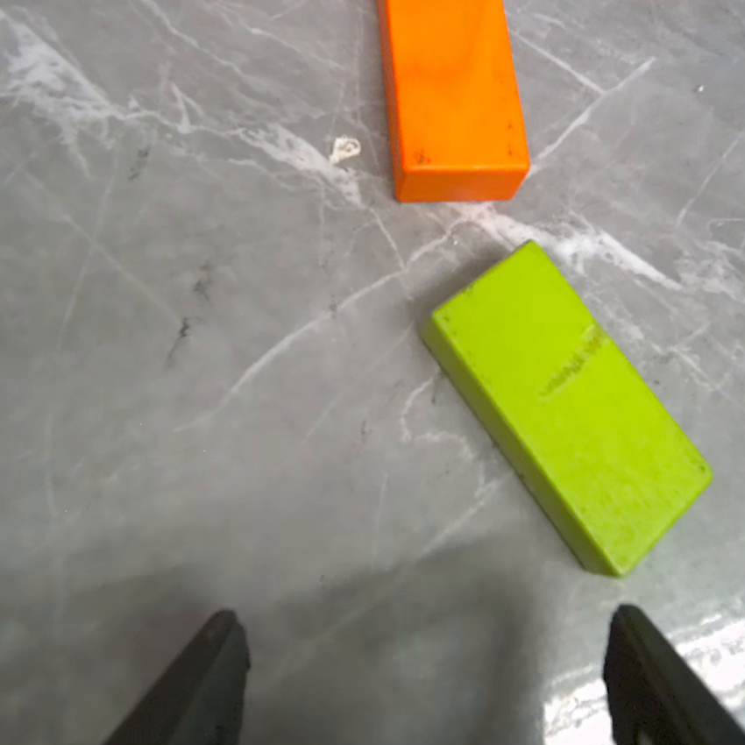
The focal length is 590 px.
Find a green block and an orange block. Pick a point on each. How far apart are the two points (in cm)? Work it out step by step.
Green block: pixel (603, 456), depth: about 11.4 cm
Orange block: pixel (457, 120), depth: about 13.0 cm
Offset across the image: about 7.1 cm
Depth offset = 13.0 - 11.4 = 1.6 cm
Total distance = sqrt(offset across the image^2 + depth offset^2) = sqrt(7.1^2 + 1.6^2) = 7.3 cm
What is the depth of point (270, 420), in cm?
11.8
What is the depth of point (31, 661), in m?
0.099
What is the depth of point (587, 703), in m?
0.112
